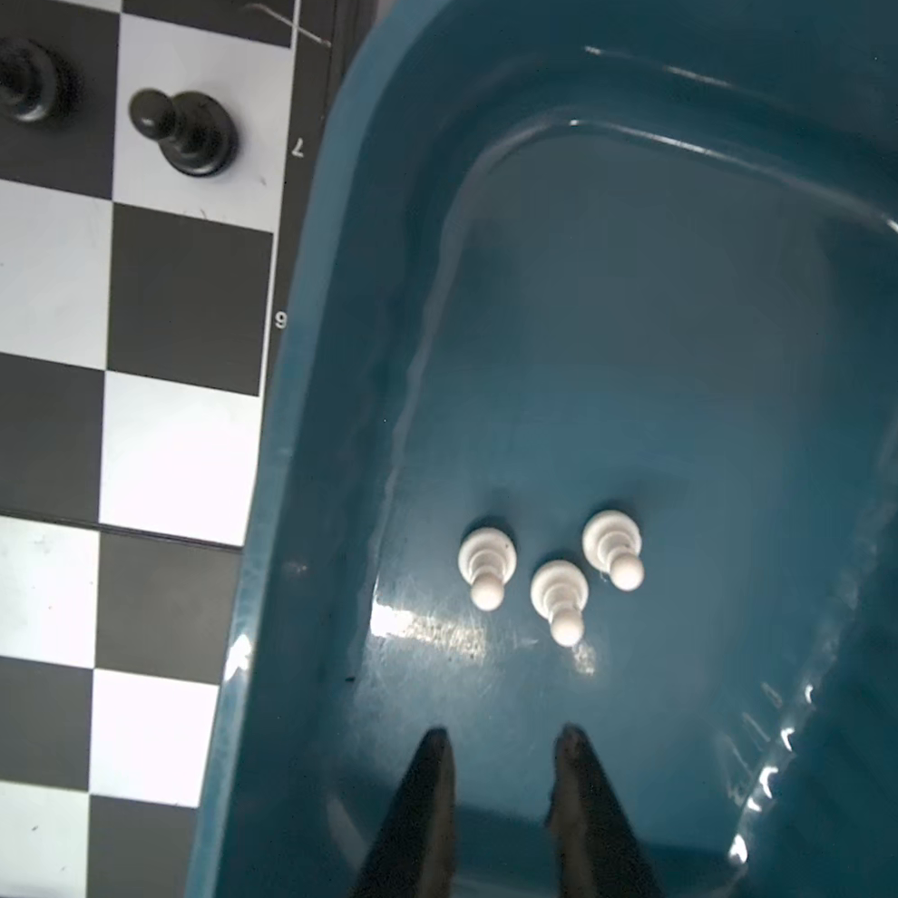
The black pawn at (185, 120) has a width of 2.0 centimeters.
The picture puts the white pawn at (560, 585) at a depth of 16.4 centimeters.
